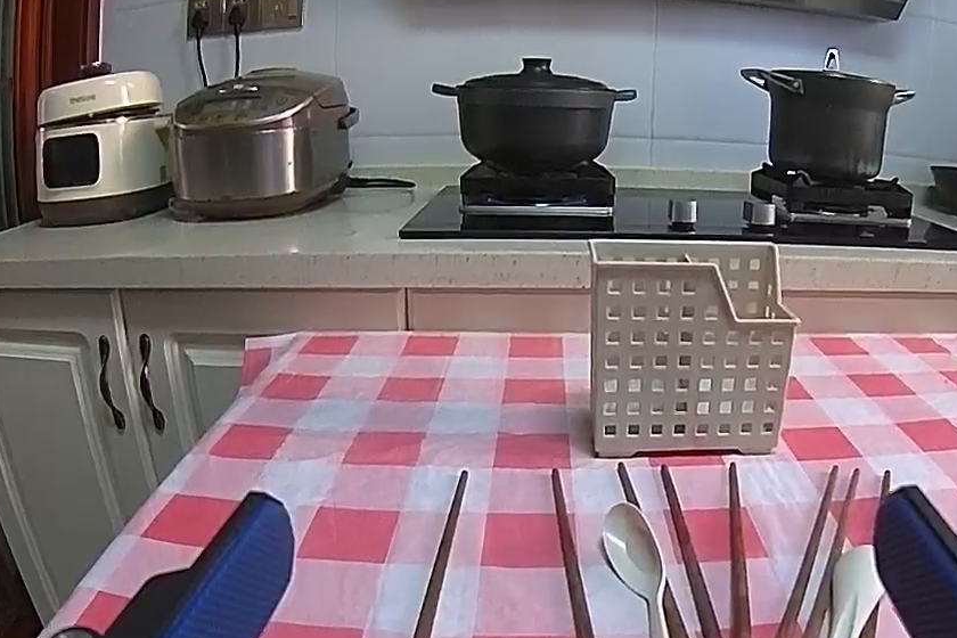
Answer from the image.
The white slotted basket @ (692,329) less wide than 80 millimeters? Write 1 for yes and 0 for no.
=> 0
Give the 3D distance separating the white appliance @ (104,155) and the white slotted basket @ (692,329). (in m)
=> I'd say 0.94 meters.
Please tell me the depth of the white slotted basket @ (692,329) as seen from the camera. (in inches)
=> About 19 inches from the camera.
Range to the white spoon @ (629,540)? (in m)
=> Approximately 0.41 meters.
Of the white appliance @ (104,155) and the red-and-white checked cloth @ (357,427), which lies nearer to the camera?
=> Pretty sure it's the red-and-white checked cloth.
